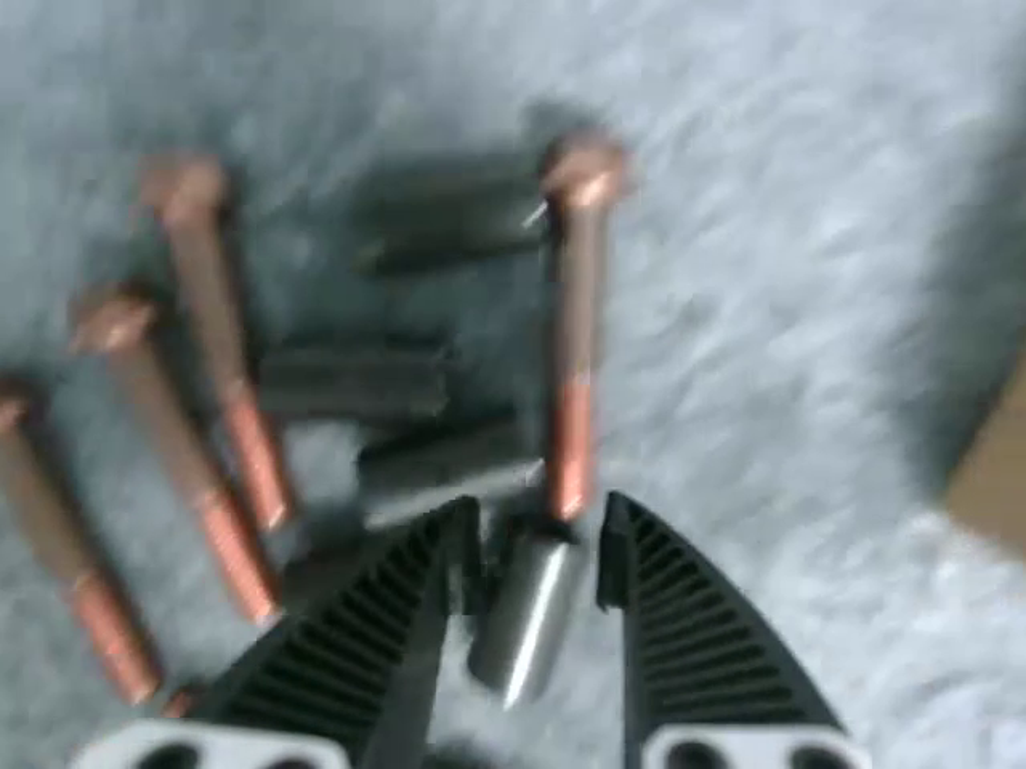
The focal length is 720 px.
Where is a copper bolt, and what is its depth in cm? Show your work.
Location: (113, 321)
Edge pixels: (95, 295), (267, 565)
Size in pixels = sqrt((267 - 95)**2 + (565 - 295)**2) = 320 px
True size ~ 6.4 cm
Distance from the camera = focal length * true size / size in pixels = 720 * 6.4 / 320 = 14.4 cm
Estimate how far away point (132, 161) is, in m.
0.146
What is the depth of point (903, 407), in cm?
14.9
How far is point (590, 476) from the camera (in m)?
0.150
